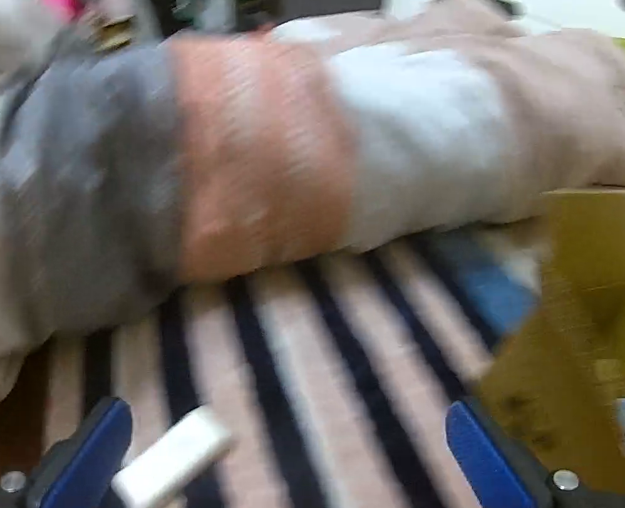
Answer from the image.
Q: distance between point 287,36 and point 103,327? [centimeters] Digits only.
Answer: 107.8
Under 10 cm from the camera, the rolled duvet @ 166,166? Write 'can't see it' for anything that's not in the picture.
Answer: No
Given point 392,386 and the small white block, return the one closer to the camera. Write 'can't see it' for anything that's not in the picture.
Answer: small white block
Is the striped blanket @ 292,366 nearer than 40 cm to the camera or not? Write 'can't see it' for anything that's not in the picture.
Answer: Yes
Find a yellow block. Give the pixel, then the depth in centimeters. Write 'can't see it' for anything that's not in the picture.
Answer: can't see it
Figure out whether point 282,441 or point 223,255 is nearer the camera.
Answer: point 282,441
